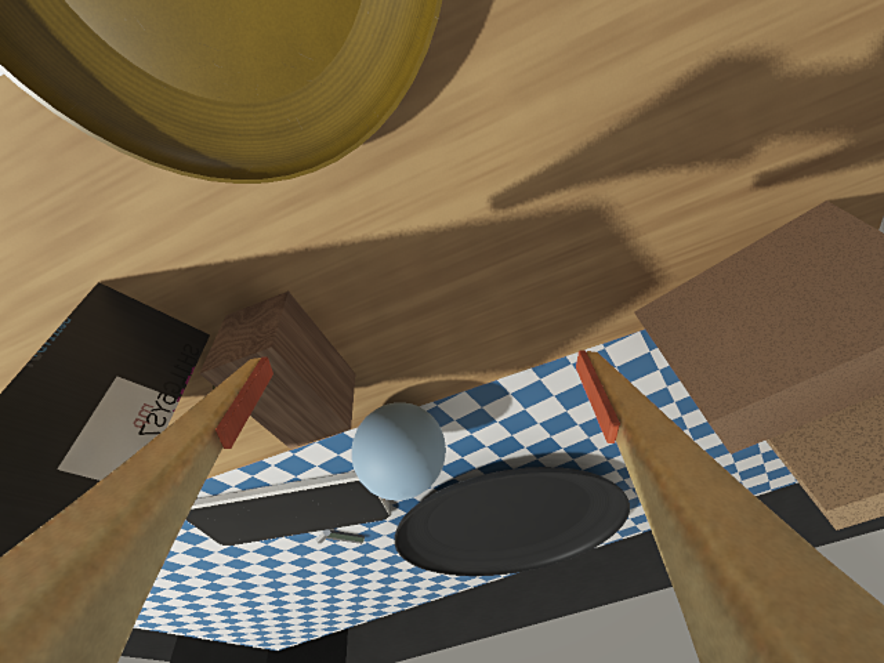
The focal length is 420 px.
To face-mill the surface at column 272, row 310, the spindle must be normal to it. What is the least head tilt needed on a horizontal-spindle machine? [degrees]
roughly 0 degrees
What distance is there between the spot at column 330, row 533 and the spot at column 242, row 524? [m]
roughly 0.077 m
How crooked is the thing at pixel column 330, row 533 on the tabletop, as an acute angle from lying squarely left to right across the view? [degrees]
roughly 32 degrees
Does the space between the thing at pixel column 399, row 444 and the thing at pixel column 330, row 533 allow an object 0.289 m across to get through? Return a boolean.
false
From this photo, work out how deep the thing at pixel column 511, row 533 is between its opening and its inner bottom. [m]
roughly 0.014 m
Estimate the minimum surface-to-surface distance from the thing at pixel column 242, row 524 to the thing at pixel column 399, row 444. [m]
roughly 0.052 m
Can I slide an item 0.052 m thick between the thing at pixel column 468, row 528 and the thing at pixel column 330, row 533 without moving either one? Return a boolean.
false
